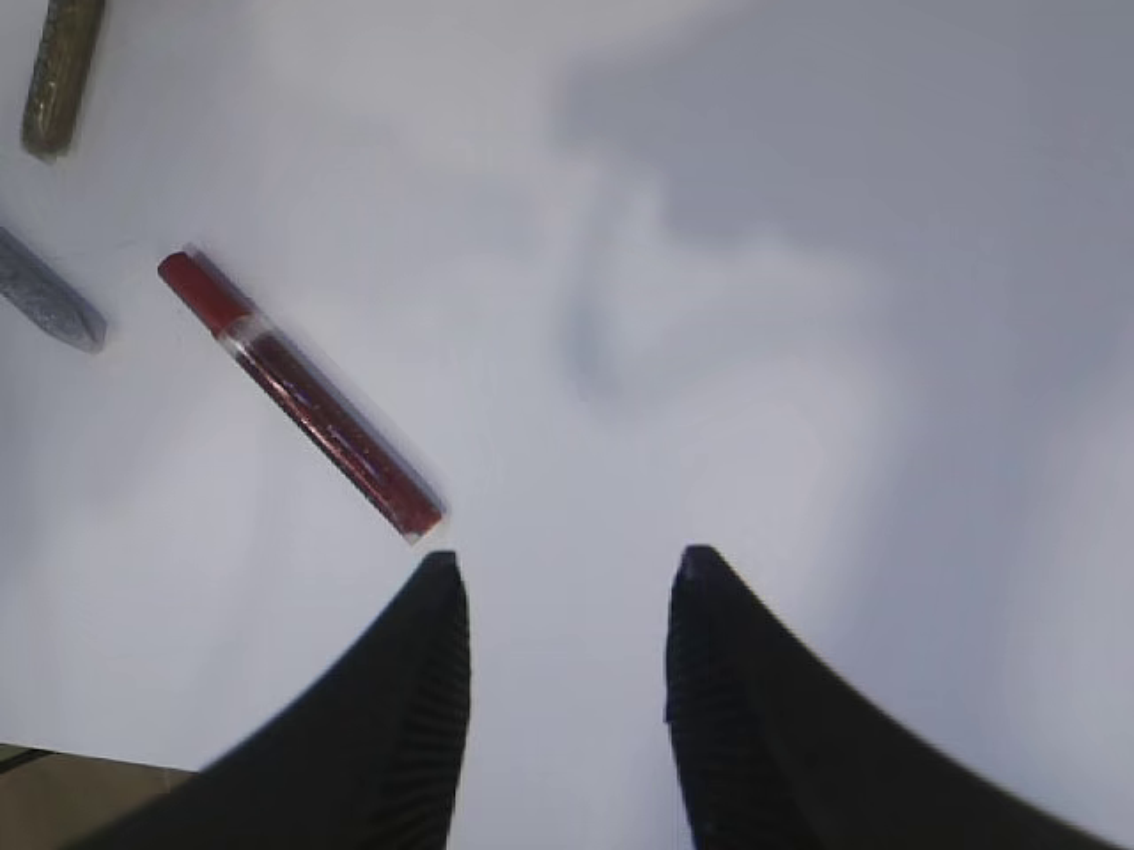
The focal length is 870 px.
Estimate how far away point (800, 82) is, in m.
0.24
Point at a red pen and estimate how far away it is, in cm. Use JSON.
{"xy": [257, 346], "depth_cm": 30.0}
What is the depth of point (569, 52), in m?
0.26
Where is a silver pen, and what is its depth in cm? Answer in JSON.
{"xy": [32, 287], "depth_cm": 32.4}
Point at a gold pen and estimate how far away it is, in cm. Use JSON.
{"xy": [41, 133], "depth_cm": 30.8}
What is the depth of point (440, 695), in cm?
9.7
